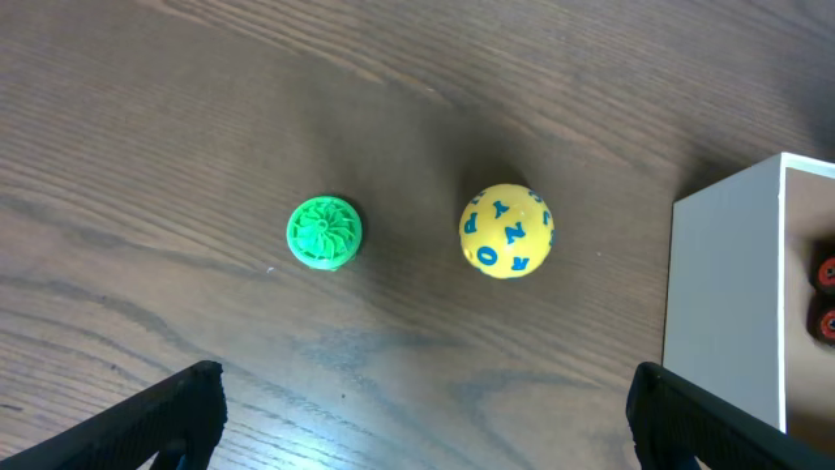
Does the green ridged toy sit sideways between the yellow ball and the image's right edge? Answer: no
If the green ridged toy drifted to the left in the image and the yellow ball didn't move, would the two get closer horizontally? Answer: no
